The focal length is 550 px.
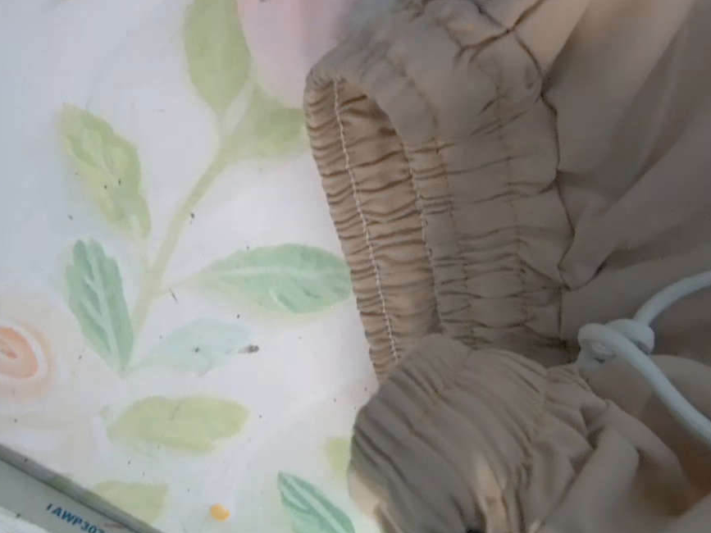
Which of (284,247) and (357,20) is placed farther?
(284,247)

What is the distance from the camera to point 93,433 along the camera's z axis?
0.788 feet

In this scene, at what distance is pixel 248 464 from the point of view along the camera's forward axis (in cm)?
23.6

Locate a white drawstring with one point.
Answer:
(619,341)

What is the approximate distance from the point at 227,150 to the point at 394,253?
0.217 feet

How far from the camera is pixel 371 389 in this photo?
21.3 cm

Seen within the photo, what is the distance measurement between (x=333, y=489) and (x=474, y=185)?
14.3 cm

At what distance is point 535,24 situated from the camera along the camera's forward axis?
5.05 inches

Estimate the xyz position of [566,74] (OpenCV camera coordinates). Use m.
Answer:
(0.058, -0.049, 0.141)

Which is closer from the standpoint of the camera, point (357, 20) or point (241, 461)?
point (357, 20)

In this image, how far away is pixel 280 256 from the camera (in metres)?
0.197

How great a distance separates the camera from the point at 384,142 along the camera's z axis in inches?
5.87

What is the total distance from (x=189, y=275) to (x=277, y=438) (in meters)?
0.070

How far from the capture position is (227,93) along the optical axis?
0.178 metres

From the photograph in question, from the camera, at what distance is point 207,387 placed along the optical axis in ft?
0.732

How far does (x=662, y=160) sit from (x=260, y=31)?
123 mm

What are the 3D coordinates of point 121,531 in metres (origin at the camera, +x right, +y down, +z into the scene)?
(-0.094, 0.102, 0.256)

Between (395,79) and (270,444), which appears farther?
(270,444)
